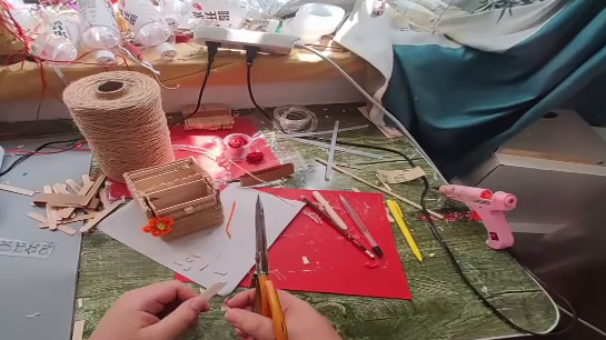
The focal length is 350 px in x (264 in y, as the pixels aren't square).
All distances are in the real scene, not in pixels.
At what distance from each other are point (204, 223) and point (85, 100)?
26.2 centimetres

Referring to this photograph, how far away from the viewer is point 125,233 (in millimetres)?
461

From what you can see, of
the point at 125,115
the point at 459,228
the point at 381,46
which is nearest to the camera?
the point at 125,115

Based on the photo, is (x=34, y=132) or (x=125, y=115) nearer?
(x=125, y=115)

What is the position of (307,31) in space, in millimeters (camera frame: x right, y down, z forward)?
(3, -327, 649)

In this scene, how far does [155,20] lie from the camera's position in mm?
547

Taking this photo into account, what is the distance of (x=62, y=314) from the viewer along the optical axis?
1.197 feet

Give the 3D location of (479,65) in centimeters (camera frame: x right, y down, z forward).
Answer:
(31.1, -25.2, 72.9)

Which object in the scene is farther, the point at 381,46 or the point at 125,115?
the point at 381,46

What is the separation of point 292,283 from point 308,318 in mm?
110

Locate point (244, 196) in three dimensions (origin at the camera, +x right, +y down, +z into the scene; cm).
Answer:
(-9.4, 5.5, 54.5)

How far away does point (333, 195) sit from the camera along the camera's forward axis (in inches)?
22.80

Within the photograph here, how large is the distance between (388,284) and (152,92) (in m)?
0.452

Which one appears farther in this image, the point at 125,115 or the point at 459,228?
the point at 459,228

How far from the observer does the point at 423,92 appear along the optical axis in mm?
716

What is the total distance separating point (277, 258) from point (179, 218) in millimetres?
151

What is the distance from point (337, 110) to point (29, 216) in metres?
0.633

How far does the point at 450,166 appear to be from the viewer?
0.888 meters

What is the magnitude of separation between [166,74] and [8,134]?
1.176ft

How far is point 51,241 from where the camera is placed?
432 millimetres

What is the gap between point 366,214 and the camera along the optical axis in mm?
559

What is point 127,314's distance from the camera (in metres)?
0.295

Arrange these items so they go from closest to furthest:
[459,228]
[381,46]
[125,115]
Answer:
[125,115]
[459,228]
[381,46]
